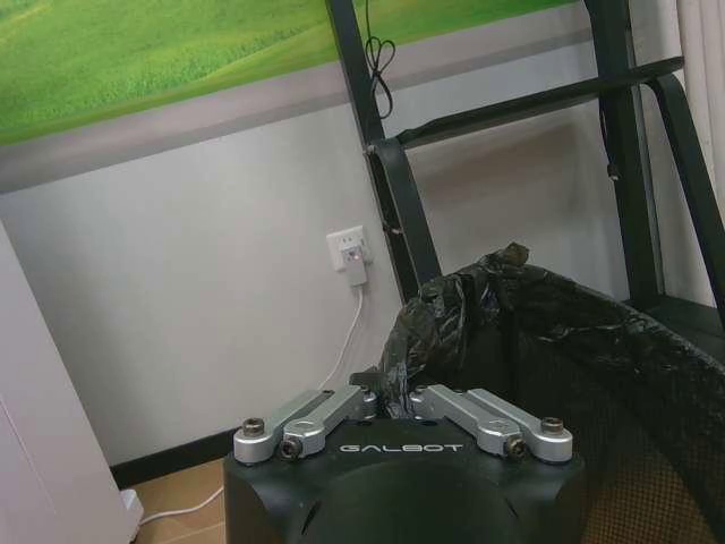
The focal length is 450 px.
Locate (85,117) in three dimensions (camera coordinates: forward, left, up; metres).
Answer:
(0.873, 0.549, 0.321)

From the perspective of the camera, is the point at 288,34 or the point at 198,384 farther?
the point at 198,384

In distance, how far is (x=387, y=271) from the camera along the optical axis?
40.01 inches

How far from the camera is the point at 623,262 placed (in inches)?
43.09

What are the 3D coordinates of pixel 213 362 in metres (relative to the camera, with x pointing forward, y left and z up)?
(1.004, 0.339, -0.185)

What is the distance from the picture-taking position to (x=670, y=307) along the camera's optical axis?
983mm

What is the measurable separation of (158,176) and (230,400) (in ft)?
1.70

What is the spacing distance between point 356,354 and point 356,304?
0.394ft

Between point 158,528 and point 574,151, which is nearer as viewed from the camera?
point 158,528

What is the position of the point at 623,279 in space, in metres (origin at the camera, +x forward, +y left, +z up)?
(1.103, -0.646, 0.002)

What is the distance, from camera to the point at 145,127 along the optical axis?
2.925 feet

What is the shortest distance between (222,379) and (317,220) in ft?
1.38

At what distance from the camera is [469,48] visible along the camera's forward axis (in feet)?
3.12

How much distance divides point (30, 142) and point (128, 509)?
72.1 cm

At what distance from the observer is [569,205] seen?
1.05m

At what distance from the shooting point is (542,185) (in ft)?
3.38

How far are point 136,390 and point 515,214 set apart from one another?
0.95 m

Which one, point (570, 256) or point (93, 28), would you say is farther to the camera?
point (570, 256)

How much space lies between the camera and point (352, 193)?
3.196 ft

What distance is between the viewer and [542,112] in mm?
878

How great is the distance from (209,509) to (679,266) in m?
1.13
